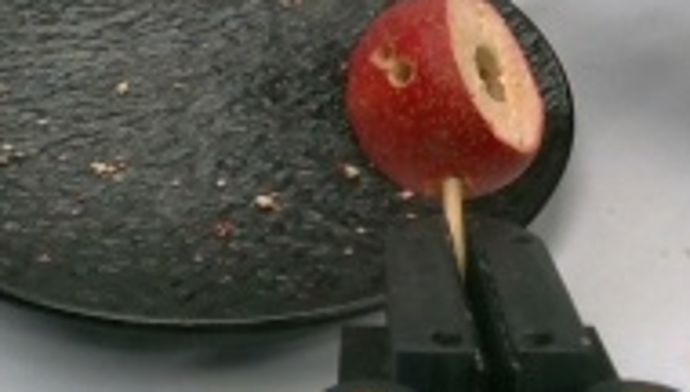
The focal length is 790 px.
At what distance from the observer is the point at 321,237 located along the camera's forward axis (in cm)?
20.2

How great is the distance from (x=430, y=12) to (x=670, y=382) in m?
0.137

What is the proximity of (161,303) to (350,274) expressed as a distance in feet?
0.143

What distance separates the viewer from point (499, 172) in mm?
98

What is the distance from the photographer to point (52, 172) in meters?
0.216

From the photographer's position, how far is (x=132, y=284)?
0.587 feet

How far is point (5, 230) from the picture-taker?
0.191 metres

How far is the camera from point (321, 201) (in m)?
0.217

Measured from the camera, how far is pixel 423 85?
0.092 m

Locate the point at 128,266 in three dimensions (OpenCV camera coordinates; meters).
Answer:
(-0.050, 0.017, 0.187)

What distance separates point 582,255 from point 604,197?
1.13 inches

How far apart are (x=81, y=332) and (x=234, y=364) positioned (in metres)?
0.038

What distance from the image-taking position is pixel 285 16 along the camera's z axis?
289 millimetres

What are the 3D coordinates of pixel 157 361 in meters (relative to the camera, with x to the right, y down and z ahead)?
(-0.044, 0.039, 0.187)

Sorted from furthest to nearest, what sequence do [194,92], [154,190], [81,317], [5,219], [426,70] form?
[194,92] > [154,190] > [5,219] > [81,317] > [426,70]

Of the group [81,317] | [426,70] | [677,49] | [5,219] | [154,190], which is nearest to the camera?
[426,70]

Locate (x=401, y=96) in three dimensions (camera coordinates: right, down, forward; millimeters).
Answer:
(7, -12, 93)

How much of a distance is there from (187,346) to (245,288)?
0.076 ft

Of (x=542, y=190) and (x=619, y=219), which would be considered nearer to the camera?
(x=542, y=190)

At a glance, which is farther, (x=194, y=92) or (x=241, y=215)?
(x=194, y=92)

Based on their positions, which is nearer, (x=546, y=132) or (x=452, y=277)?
(x=452, y=277)

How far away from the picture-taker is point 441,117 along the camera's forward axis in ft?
0.305

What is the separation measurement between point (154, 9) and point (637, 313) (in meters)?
0.191
